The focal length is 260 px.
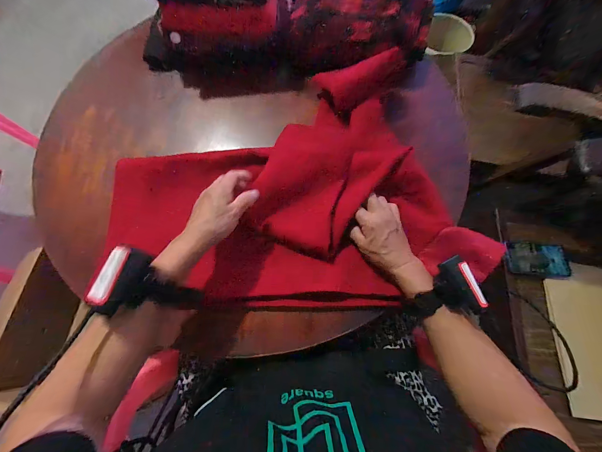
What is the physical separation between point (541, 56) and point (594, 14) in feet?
0.362

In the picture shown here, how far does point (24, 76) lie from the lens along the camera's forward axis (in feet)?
4.901

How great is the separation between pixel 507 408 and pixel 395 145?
370 millimetres

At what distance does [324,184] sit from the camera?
0.415 metres

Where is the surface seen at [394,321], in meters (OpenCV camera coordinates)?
(0.158, 0.162, 0.435)

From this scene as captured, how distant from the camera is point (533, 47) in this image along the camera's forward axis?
0.730 meters

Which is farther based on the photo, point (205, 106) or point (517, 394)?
point (205, 106)

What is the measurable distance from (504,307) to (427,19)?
25.57 inches

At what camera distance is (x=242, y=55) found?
1.683 feet

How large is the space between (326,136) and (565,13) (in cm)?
78.0

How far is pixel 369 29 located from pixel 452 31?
739 mm

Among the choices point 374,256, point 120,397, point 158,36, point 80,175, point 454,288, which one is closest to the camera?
point 120,397

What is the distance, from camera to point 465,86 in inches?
36.74

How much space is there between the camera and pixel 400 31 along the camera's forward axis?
1.586ft

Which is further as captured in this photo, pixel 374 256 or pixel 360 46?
pixel 360 46

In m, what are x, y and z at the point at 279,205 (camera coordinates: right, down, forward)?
(-0.035, -0.034, 0.413)

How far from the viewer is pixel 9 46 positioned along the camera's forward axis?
1.418 m

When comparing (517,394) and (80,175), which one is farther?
(80,175)

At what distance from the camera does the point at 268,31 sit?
19.46 inches

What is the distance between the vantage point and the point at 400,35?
0.484m

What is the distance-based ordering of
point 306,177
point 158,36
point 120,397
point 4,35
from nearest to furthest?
point 120,397, point 306,177, point 158,36, point 4,35

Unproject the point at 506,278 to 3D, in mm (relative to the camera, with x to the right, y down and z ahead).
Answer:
(486, 125, 606)

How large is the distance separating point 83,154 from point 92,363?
41.0cm
